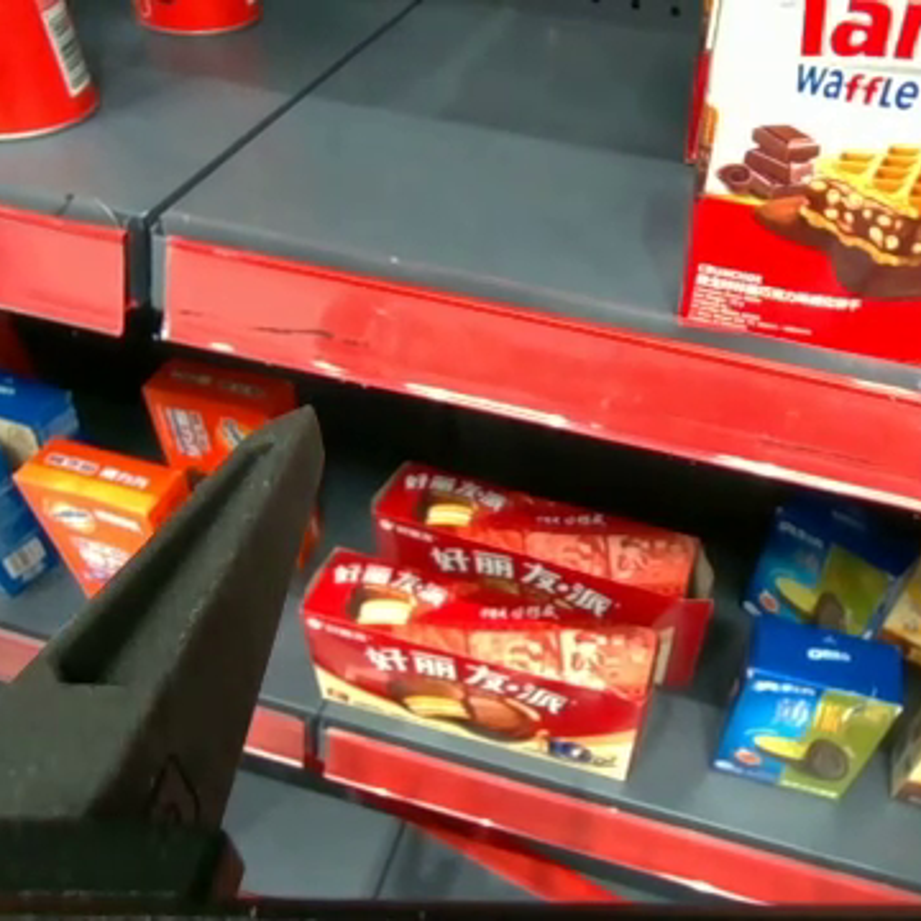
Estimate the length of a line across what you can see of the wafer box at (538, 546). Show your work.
Actual size ≈ 25.7 cm
Endpoints: (391, 481), (707, 622)
Apparent size = √((707 - 391)² + (622 - 481)²) = 346 px
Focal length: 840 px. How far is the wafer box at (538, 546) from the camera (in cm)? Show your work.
Distance = focal length · actual size / apparent size = 840 · 25.7 / 346 = 62.4 cm
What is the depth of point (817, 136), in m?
0.239
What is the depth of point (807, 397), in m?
0.291
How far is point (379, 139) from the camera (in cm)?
37.2
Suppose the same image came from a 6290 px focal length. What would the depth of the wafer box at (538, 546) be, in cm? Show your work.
Distance = focal length · actual size / apparent size = 6290 · 25.7 / 346 = 467.2 cm
